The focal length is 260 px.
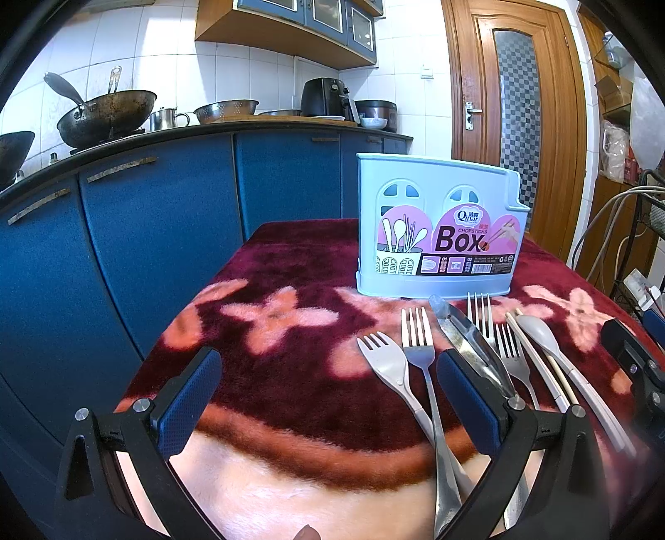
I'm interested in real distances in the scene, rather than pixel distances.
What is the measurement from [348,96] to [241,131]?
806 millimetres

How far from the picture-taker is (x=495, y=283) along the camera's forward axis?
0.248 meters

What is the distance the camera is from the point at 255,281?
28.4 centimetres

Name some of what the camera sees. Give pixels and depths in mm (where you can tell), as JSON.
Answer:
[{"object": "wok", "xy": [104, 116]}, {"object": "pale blue utensil box", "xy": [441, 227], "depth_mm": 217}, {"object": "cream spoon", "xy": [540, 332], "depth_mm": 161}, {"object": "knife", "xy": [466, 341], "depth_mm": 173}, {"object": "dark red flowered cloth", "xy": [299, 341], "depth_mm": 191}]

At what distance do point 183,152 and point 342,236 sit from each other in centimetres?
39.5

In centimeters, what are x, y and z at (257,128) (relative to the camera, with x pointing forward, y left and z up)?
(56.6, 19.4, 38.8)

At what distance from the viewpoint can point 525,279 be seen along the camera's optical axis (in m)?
0.278

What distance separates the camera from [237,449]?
0.109 metres

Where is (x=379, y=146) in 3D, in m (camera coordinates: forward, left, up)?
(1.133, -0.234, 0.648)

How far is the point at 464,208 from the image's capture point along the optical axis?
0.207 meters

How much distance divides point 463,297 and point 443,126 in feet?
4.858

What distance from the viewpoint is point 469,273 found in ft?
0.790

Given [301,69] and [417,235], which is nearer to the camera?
[417,235]

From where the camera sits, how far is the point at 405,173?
0.202 m

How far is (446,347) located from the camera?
178 millimetres

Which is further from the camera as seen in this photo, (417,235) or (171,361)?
(417,235)

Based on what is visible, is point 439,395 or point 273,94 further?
point 273,94

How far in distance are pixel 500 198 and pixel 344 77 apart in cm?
182.6
